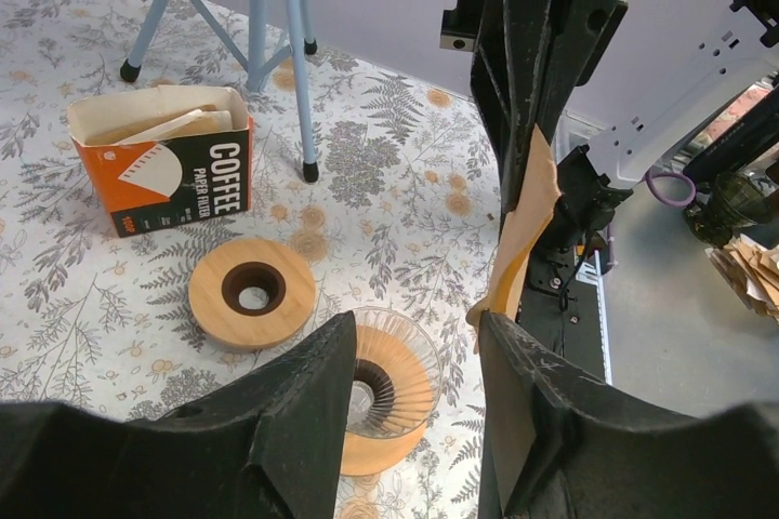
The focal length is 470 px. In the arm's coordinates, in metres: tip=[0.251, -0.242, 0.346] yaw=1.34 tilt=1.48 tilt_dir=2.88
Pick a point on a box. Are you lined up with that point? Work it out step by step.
Box: pixel (163, 137)
Spot straight below the gripper: (311, 487)
Gap right in the image ~ -0.181 m
Gap up in the image ~ 0.259 m
Image right, in the arm's axes = (cos(yaw), sin(yaw)) = (cos(1.34), sin(1.34)) = (0.229, 0.973)
Image up, in the arm's axes = (-sin(yaw), cos(yaw)) = (-0.973, 0.229)
Move = gap right * image right + gap up * image up = -0.181 * (0.229, 0.973) + 0.259 * (-0.973, 0.229) = (-0.293, -0.117) m
New position = tip + move = (0.251, -0.242) + (-0.293, -0.117) = (-0.042, -0.359) m
Length of the move = sqrt((-0.293)**2 + (-0.117)**2) = 0.315 m
Lined up (within 0.02 m)? 0.315 >= 0.02, so no
